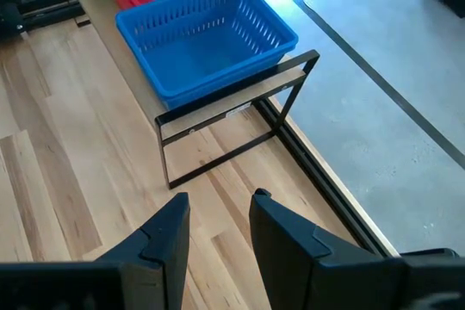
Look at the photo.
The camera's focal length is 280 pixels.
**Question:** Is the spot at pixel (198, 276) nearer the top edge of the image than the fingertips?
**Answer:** No

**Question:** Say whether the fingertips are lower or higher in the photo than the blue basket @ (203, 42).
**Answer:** Lower

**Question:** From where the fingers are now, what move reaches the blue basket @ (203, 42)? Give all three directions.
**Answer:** Left by 0.3cm / up by 6.6cm / forward by 28.2cm

